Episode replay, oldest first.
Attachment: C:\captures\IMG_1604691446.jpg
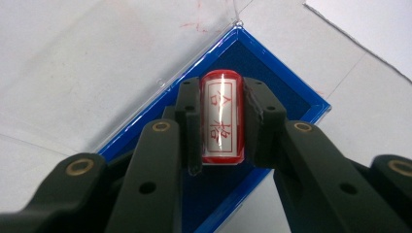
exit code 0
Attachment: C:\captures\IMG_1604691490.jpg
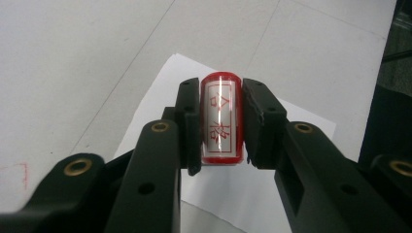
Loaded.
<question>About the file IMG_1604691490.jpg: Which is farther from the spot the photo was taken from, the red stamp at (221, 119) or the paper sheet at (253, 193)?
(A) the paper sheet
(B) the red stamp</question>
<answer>A</answer>
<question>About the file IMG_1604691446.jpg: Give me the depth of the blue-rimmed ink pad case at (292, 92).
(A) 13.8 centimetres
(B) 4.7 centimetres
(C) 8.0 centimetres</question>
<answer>A</answer>
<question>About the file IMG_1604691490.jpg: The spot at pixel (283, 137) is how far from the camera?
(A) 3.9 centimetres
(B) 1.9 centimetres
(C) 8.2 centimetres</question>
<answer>C</answer>
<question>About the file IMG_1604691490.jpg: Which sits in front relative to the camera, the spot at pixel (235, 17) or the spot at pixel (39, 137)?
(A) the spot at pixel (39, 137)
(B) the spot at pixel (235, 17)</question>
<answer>A</answer>
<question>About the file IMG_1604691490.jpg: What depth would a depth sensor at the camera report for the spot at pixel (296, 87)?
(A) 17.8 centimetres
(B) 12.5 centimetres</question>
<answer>A</answer>
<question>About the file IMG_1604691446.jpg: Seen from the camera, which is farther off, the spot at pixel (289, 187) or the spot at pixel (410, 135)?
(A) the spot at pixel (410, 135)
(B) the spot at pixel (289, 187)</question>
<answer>A</answer>
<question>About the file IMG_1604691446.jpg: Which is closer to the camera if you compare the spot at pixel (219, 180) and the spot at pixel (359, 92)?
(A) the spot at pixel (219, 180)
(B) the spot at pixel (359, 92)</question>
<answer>A</answer>
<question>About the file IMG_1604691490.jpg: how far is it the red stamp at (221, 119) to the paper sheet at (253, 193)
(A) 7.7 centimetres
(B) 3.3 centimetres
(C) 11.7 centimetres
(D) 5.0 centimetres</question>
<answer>A</answer>
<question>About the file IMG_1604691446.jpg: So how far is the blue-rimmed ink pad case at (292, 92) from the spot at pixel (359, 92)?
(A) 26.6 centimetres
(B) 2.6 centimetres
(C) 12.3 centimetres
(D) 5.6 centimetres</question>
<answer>D</answer>
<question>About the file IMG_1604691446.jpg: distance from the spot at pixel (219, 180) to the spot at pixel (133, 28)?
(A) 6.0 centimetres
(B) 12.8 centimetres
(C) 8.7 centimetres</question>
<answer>B</answer>
